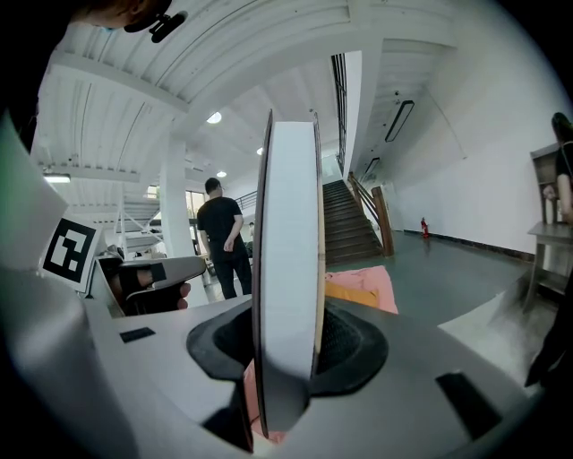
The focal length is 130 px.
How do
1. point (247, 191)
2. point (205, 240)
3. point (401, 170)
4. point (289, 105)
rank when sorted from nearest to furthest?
point (205, 240)
point (401, 170)
point (289, 105)
point (247, 191)

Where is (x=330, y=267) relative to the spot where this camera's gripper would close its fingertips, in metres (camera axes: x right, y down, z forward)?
(0.836, 0.706, 2.375)

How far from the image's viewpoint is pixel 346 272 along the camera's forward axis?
2.299ft

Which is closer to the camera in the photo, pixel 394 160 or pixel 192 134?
pixel 192 134

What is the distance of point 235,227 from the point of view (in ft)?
4.49

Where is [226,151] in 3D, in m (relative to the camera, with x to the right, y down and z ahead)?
(-2.915, -3.657, 5.663)

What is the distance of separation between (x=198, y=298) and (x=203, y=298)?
0.07 meters

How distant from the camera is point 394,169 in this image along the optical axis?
3200 millimetres

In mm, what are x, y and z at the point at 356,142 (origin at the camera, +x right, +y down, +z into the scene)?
(1459, -1822, 2395)

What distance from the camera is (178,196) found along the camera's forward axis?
1252 millimetres

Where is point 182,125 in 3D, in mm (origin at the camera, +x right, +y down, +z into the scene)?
(-1261, -1233, 1129)

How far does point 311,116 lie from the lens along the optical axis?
473.7 centimetres

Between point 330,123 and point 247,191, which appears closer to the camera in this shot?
point 330,123

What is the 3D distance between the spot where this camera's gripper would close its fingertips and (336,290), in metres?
0.54

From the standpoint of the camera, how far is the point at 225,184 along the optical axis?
303.56 inches

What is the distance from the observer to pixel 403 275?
4.593ft

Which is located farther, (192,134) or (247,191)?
(247,191)

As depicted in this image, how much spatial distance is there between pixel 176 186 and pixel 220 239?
0.81 metres

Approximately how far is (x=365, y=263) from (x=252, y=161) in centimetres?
724.3

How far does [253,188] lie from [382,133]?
6.49m

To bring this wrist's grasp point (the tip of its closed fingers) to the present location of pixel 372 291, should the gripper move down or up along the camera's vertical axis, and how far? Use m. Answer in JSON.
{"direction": "down", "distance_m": 0.232}

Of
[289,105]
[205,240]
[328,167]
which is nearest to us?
[205,240]

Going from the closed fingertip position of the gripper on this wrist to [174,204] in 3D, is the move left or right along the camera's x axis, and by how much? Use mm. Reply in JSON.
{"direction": "left", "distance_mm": 1221}

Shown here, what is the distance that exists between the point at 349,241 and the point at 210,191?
281.3cm

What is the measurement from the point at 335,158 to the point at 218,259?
277.71 inches

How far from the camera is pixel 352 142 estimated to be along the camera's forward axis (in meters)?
2.51

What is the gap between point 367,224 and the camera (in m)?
3.04
